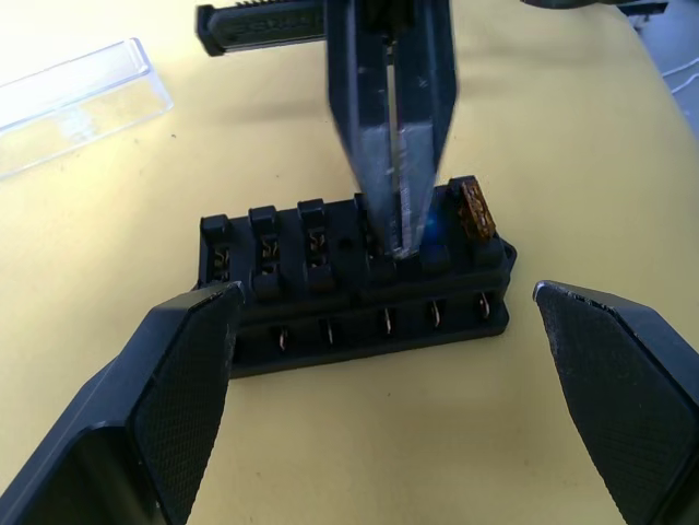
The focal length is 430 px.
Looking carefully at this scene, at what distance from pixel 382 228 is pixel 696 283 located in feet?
0.362

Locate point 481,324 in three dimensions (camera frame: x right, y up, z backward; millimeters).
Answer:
(39, -19, -126)

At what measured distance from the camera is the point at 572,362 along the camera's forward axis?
0.086 m

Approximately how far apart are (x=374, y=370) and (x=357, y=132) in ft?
0.239

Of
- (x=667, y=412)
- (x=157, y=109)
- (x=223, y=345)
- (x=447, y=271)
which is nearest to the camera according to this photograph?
(x=667, y=412)

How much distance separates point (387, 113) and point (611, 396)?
0.075 meters

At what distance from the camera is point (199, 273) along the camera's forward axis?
0.128m

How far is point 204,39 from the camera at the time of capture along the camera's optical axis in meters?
0.145

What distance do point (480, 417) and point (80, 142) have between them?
0.722 feet

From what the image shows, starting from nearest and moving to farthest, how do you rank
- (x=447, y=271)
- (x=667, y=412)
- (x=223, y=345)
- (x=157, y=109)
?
(x=667, y=412) < (x=223, y=345) < (x=447, y=271) < (x=157, y=109)

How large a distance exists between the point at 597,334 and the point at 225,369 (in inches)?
2.86

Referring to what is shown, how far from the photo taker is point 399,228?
0.106 m

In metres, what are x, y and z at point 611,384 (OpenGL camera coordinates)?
(0.045, -0.021, -0.073)

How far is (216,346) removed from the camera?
8.5 centimetres

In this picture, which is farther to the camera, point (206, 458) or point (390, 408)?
point (390, 408)

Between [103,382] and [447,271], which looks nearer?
[103,382]

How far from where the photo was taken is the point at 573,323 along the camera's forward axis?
0.085 metres

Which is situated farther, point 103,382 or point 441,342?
point 441,342

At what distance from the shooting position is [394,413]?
12.7cm

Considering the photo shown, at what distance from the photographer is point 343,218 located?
12.9cm

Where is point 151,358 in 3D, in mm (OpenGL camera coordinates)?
(-29, -15, -64)

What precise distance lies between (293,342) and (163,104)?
163mm

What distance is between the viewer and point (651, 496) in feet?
0.209
